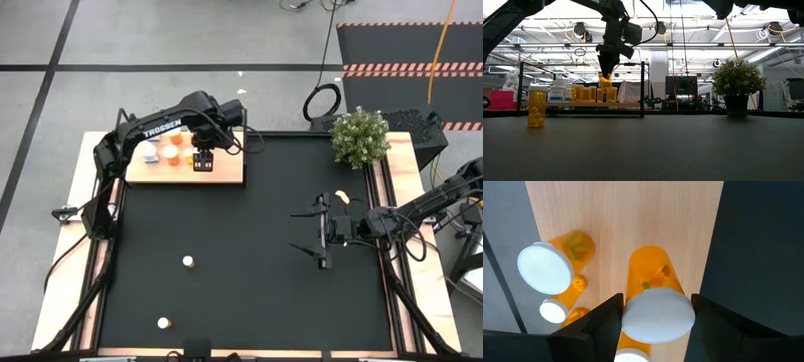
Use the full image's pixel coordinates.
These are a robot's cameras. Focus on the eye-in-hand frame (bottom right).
The gap from the gripper tips to the white cap @ (658, 315) is around 2.2 cm.
